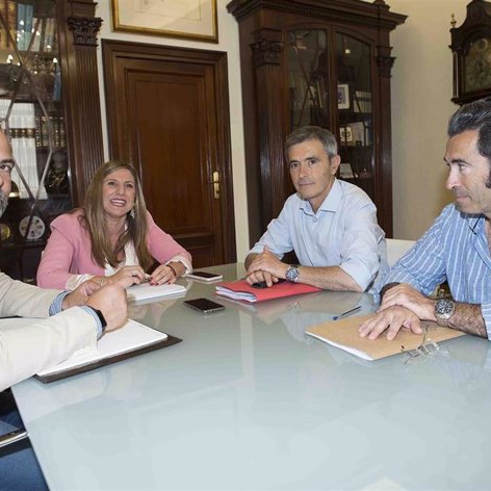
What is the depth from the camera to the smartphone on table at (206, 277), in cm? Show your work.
Edge pixels: (187, 274), (222, 280)
Actual size across the line of sight ≈ 14.3 cm
Size in the image = √((222 − 187)² + (280 − 274)²) = 36 px
Focal length ≈ 500 px
Depth = focal length × actual size ÷ size in the image = 500 × 14.3 ÷ 36 = 198.6 cm
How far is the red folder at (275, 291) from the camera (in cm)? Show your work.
Edge pixels: (216, 287), (320, 291)
Actual size across the line of sight ≈ 34.3 cm
Size in the image = √((320 − 216)² + (291 − 287)²) = 104 px
Depth = focal length × actual size ÷ size in the image = 500 × 34.3 ÷ 104 = 164.9 cm
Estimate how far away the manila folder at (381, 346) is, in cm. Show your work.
Edge pixels: (305, 333), (464, 334)
Actual size across the line of sight ≈ 35.2 cm
Size in the image = √((464 − 305)² + (334 − 333)²) = 159 px
Depth = focal length × actual size ÷ size in the image = 500 × 35.2 ÷ 159 = 110.7 cm
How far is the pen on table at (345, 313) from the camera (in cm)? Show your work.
Edge pixels: (333, 320), (361, 306)
Actual size across the line of sight ≈ 8.6 cm
Size in the image = √((361 − 333)² + (320 − 306)²) = 31 px
Depth = focal length × actual size ÷ size in the image = 500 × 8.6 ÷ 31 = 138.7 cm
